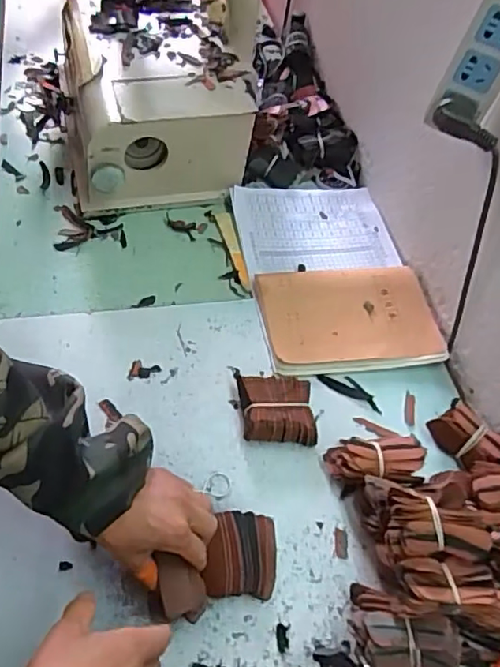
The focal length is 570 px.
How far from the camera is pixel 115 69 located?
722mm

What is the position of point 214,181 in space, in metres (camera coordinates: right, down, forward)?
(-0.053, -0.217, 0.787)

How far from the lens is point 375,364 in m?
0.696

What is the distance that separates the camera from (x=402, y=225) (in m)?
0.802

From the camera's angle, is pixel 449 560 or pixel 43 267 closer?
pixel 449 560

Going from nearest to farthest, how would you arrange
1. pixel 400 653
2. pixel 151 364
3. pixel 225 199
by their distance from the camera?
pixel 400 653 < pixel 151 364 < pixel 225 199

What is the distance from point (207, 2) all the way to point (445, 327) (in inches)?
24.13

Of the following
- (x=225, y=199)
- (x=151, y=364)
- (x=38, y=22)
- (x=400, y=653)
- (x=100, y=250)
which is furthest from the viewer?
(x=38, y=22)

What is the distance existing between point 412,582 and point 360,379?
0.781ft

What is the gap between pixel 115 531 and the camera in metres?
0.467

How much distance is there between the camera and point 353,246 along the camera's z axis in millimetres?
803

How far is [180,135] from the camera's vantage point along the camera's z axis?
2.329 feet

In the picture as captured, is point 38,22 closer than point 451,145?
No

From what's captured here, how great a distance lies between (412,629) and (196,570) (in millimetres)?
180

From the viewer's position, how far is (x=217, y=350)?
0.676 metres

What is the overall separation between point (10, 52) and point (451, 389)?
897 mm

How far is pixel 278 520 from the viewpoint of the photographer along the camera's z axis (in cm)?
58.4

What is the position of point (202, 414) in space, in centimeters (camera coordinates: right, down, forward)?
(-5.7, 8.7, 63.2)

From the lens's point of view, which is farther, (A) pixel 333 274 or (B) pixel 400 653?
(A) pixel 333 274

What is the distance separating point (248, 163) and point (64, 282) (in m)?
0.321

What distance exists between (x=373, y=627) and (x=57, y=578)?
0.898 feet

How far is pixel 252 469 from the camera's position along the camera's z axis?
1.990 feet

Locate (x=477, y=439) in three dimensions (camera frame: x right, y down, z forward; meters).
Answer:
(0.227, 0.105, 0.638)
